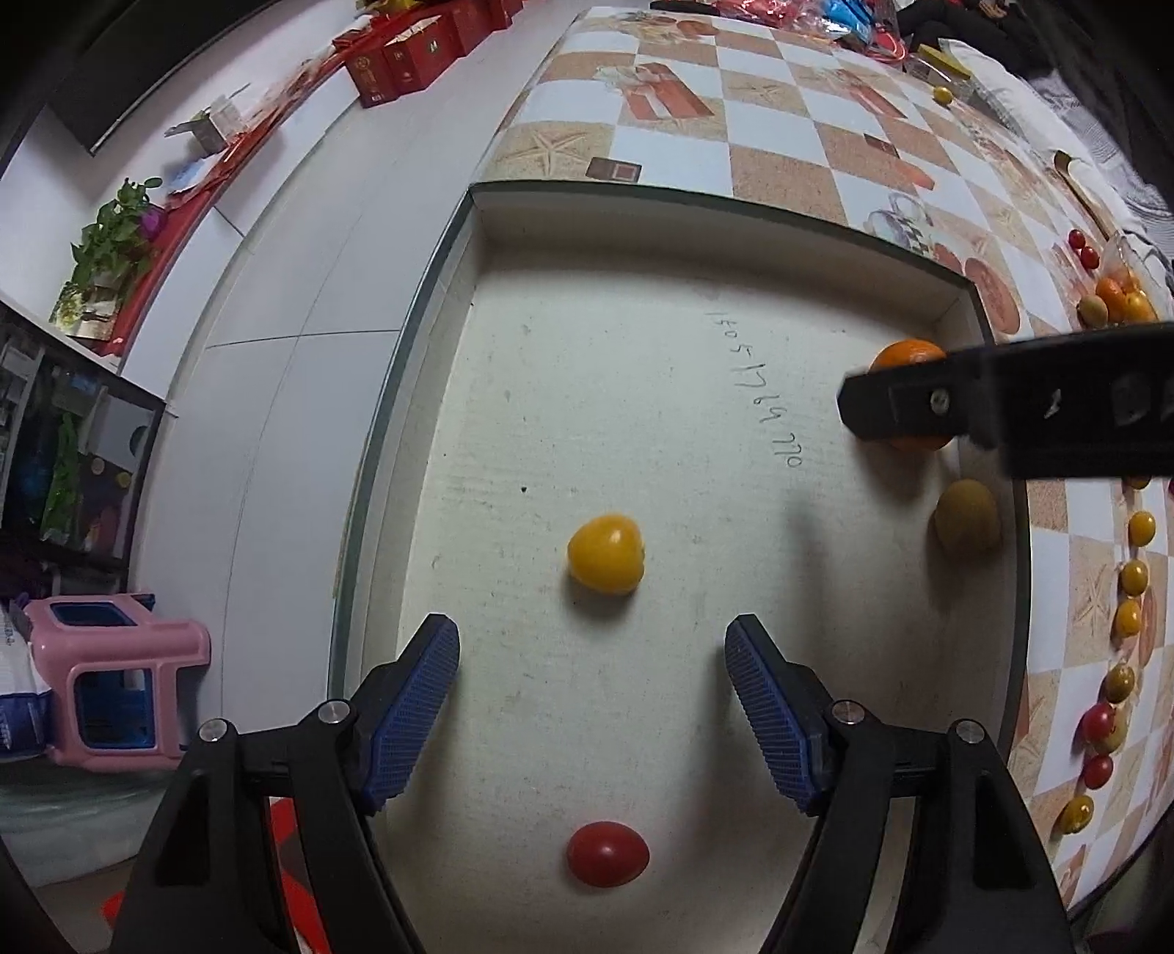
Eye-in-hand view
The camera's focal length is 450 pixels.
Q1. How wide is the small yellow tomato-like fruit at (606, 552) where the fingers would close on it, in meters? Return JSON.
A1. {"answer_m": 0.021}

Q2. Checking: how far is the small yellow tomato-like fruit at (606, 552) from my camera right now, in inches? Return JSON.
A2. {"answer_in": 4.6}

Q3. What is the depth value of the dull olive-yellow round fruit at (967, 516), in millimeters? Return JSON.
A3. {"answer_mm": 114}

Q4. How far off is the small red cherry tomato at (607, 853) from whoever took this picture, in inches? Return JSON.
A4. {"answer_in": 3.9}

